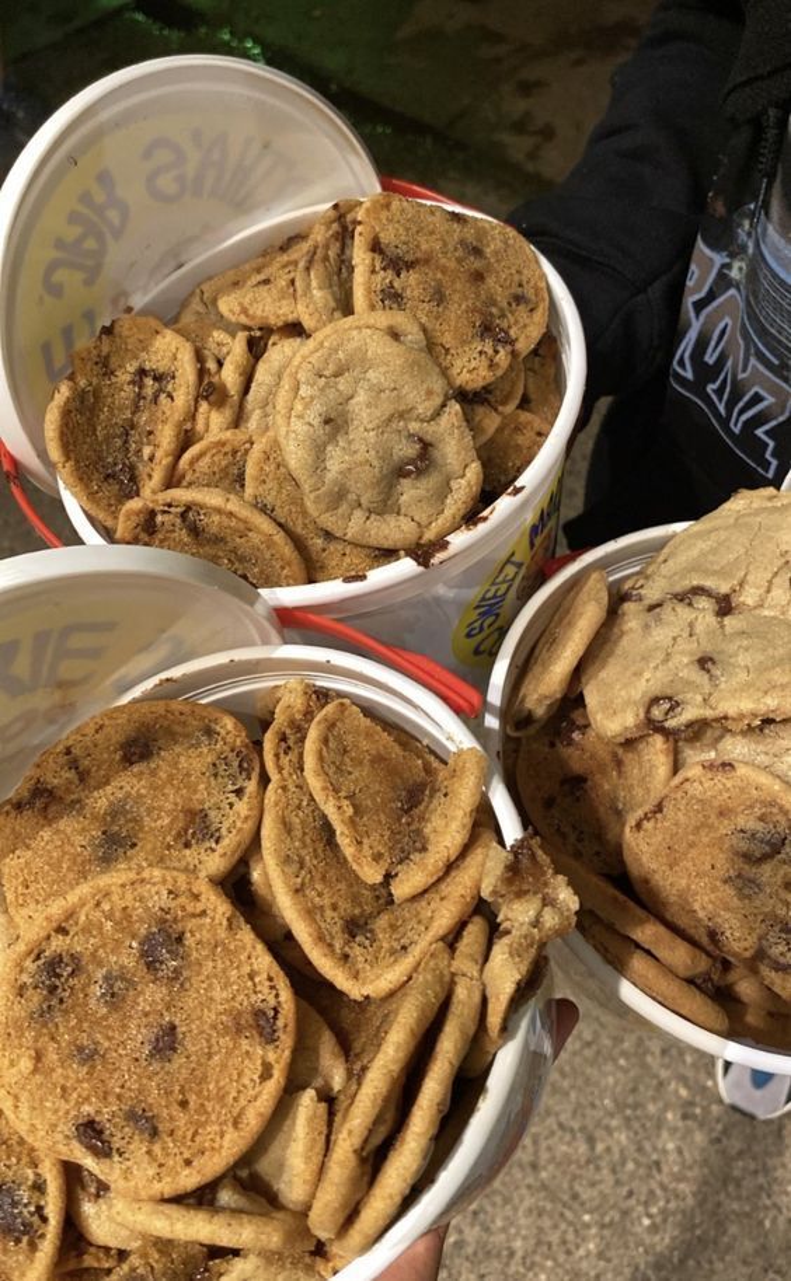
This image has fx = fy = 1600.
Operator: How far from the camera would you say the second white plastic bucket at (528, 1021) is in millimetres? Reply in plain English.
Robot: The camera sees the second white plastic bucket at (528, 1021) at a depth of 370 millimeters.
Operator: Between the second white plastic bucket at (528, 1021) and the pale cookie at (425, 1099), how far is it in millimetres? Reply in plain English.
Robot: The segment joining the pale cookie at (425, 1099) and the second white plastic bucket at (528, 1021) has a length of 35 millimeters.
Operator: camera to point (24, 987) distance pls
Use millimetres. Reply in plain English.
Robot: The distance from the camera to point (24, 987) is 371 millimeters.
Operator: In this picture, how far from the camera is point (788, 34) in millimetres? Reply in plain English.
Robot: The scene depth at point (788, 34) is 426 millimeters.
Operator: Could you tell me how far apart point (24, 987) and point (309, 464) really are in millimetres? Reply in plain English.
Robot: As the crow flies, point (24, 987) to point (309, 464) is 153 millimeters.
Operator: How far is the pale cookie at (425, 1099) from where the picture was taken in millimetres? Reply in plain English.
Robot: The distance from the camera to the pale cookie at (425, 1099) comes out to 347 millimeters.
